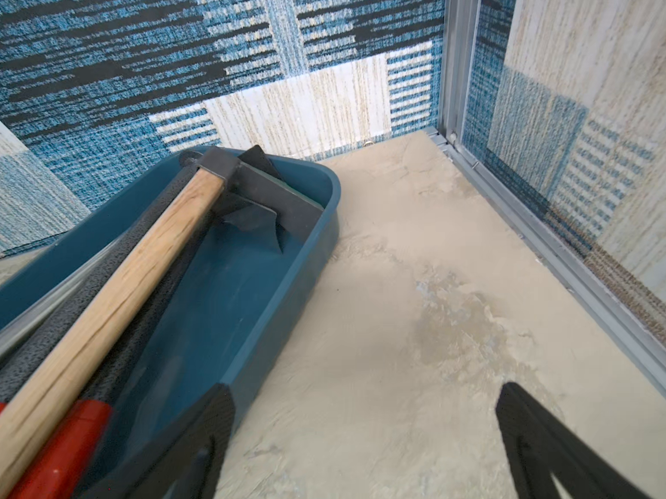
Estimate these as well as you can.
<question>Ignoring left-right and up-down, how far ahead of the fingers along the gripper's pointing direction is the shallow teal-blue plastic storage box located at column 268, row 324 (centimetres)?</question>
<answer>9.3 cm.</answer>
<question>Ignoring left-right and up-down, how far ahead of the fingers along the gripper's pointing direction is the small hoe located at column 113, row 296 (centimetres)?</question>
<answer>8.7 cm.</answer>
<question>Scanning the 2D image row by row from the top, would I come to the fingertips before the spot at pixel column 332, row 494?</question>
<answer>Yes.</answer>
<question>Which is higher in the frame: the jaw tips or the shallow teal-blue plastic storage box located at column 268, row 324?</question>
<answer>The shallow teal-blue plastic storage box located at column 268, row 324.</answer>
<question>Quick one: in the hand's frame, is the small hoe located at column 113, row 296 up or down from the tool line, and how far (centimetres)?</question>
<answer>Down 2.6 cm.</answer>
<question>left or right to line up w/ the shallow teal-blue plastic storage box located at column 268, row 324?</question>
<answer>Left.</answer>
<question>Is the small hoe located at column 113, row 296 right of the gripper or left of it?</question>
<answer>Left.</answer>
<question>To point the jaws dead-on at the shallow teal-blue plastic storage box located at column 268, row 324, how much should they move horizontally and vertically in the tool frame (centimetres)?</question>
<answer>Left 6.8 cm and down 5.2 cm.</answer>
